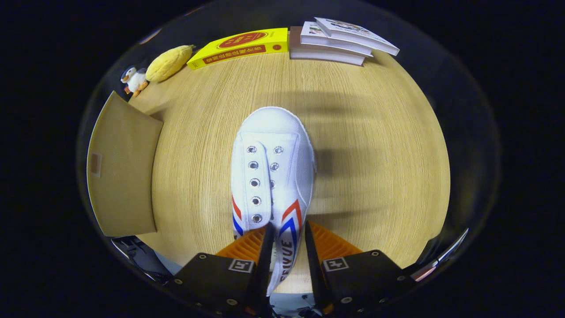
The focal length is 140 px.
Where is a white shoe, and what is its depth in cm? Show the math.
Position in the image: (273, 162)
Edge pixels: (232, 195), (308, 207)
Span in pixels = √((308 - 232)² + (207 - 195)²) = 77 px
Actual span ≈ 7.3 cm
Depth = focal length × actual span / span in pixels = 140 × 7.3 / 77 = 13.3 cm
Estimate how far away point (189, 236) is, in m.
0.16
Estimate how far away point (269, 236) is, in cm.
11.2
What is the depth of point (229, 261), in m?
0.07
